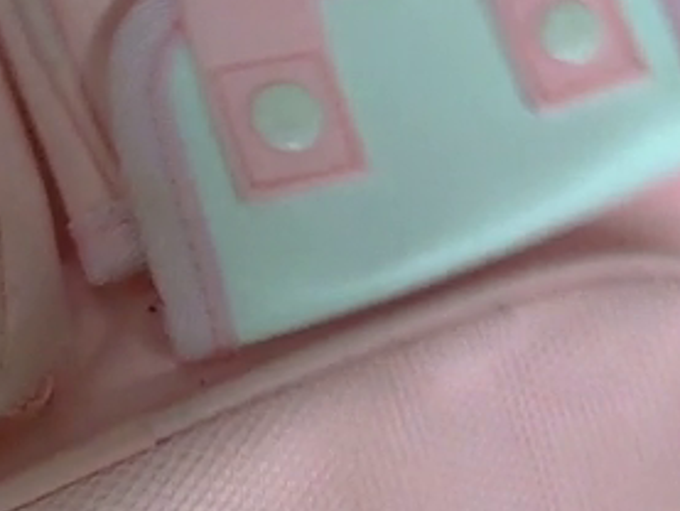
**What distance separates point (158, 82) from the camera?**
Somewhere near 169 mm.

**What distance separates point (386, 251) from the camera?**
Somewhere near 168 mm.

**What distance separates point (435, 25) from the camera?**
Somewhere near 179 mm.

